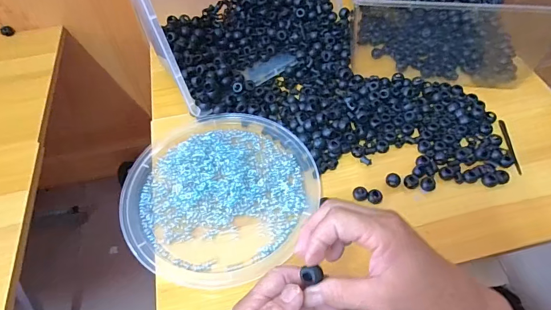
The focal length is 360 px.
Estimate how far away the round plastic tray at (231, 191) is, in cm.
45.1
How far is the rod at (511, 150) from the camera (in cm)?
48.5
